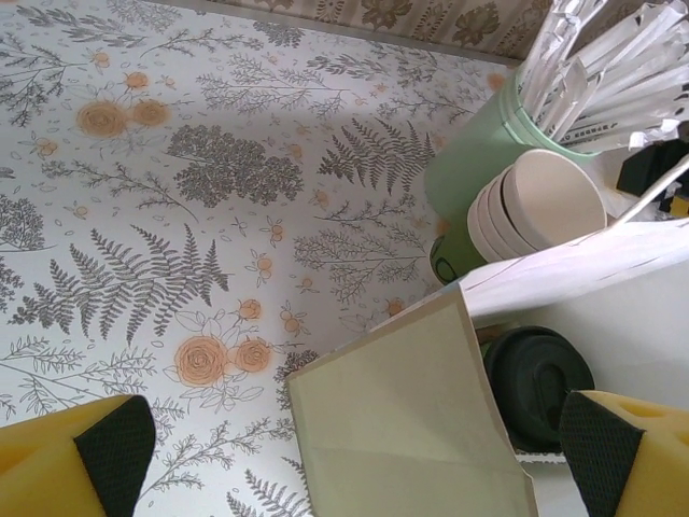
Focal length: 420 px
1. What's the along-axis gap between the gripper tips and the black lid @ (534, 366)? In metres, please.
About 0.158 m along the axis.
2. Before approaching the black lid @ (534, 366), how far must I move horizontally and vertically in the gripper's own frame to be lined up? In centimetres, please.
It's 12.6 cm to the right and 12.1 cm down in the gripper's frame.
